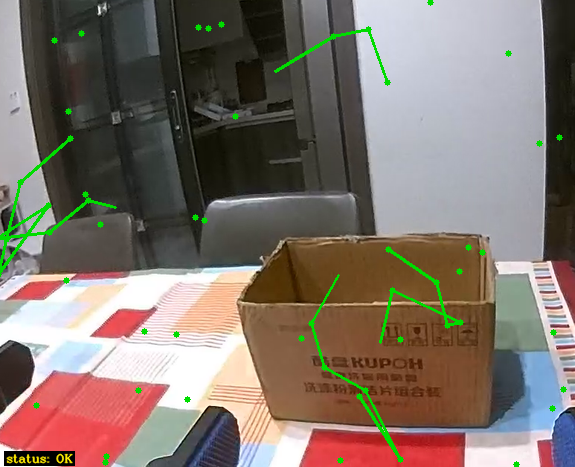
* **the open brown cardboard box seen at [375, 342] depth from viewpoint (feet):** 1.3
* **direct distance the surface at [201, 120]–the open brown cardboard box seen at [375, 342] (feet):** 12.0
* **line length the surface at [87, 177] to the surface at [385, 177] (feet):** 4.8
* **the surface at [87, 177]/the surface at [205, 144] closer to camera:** surface at [87, 177]
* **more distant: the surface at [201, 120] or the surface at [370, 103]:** surface at [201, 120]
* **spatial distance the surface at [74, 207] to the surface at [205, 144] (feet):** 5.6
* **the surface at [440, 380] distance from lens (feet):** 1.3
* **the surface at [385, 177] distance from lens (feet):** 5.1
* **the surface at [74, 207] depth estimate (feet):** 7.2
